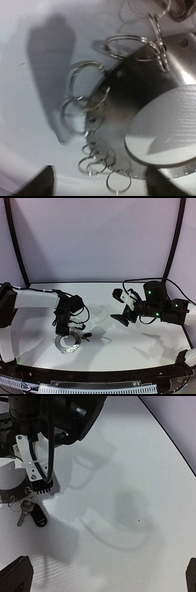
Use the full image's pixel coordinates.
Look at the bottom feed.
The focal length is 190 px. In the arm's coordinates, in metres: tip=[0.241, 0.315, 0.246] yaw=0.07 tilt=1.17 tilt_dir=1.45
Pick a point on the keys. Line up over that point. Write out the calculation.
Keys: at (33, 513)
Where the gripper would land: (52, 588)
Offset right in the image ~ -0.050 m
Offset up in the image ~ 0.126 m
Image right, in the arm's axes = (cos(yaw), sin(yaw)) = (cos(0.07), sin(0.07)) = (0.998, 0.070)
Image up, in the arm's axes = (-sin(yaw), cos(yaw)) = (-0.070, 0.998)
Move = offset right * image right + offset up * image up = -0.050 * (0.998, 0.070) + 0.126 * (-0.070, 0.998) = (-0.059, 0.122) m
Goal = tip + move = (0.241, 0.315) + (-0.059, 0.122) = (0.182, 0.437) m
Distance to move = sqrt((-0.059)**2 + 0.122**2) = 0.136 m
Lined up before moving (within 0.02 m)? 0.136 >= 0.02, so no
